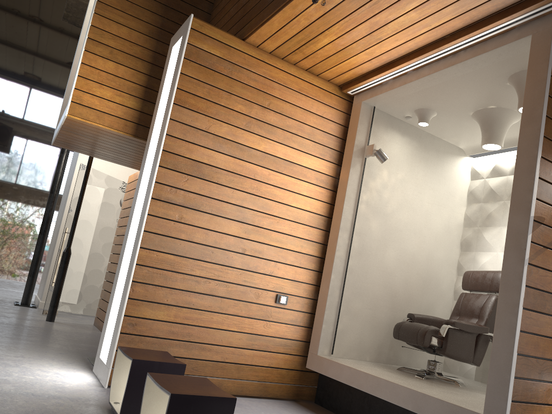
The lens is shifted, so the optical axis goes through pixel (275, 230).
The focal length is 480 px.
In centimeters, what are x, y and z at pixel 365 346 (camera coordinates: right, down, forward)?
(86, 111, 460)

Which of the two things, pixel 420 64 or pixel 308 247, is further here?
pixel 308 247

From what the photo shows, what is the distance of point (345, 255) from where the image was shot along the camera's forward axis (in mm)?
4509

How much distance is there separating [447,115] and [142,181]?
2920 mm

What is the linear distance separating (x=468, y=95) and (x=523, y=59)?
692mm

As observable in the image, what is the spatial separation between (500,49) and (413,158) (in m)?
1.69

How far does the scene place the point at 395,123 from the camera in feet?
15.9

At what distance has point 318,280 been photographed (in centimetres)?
457

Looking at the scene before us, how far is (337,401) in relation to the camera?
4.24 metres

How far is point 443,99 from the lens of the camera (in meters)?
4.28

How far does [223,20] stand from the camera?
4864 mm

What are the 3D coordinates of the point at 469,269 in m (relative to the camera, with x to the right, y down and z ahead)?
(2.08, 0.42, 5.15)

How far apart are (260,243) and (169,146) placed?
115 cm

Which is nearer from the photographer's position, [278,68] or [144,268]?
[144,268]

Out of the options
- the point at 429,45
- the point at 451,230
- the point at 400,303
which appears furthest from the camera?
the point at 451,230

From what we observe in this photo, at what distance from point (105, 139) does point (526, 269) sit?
4.27m

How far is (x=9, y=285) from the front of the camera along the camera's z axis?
10.7 meters

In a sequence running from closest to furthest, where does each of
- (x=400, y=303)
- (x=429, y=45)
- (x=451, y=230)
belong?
(x=429, y=45), (x=400, y=303), (x=451, y=230)

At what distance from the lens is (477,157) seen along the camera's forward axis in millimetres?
5399

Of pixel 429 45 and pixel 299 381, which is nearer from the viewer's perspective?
pixel 429 45

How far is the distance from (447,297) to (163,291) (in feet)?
10.1

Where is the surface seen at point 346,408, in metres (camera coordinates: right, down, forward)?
(0.61, 1.53, 4.12)

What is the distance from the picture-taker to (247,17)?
167 inches
